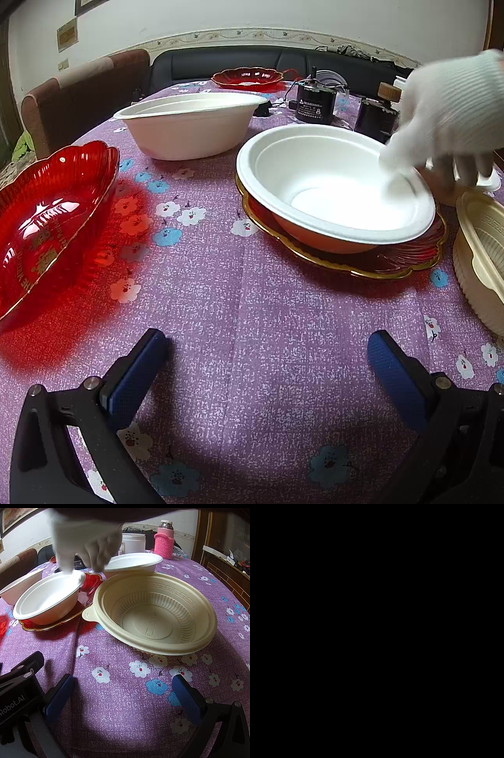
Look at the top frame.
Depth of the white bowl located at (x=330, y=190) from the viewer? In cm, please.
17.7 cm.
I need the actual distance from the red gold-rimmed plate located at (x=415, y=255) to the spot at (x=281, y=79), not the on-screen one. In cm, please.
49.0 cm.
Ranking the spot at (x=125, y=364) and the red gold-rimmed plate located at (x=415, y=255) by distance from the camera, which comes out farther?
The red gold-rimmed plate located at (x=415, y=255).
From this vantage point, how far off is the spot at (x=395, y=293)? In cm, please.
12.8 cm.
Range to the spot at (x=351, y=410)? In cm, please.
8.8 cm.
